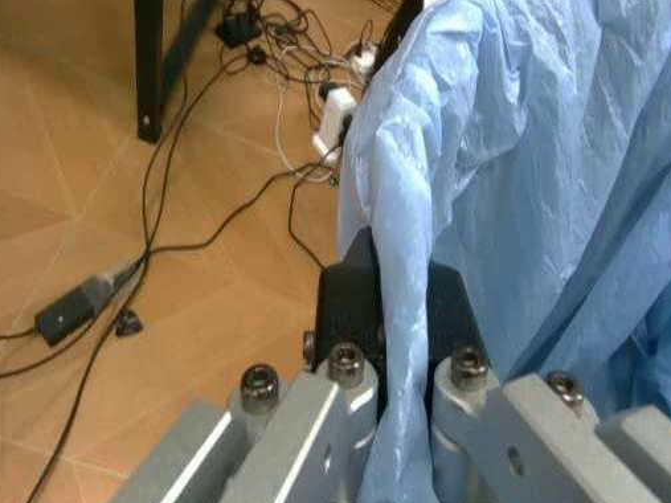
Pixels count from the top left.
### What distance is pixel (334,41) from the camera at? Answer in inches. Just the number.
69.5

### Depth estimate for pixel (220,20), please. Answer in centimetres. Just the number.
157.6

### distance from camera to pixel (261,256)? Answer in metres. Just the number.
1.124

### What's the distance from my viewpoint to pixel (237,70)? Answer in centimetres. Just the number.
147.4

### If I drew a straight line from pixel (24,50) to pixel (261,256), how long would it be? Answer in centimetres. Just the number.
82.0

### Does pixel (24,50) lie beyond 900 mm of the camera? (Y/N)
Y

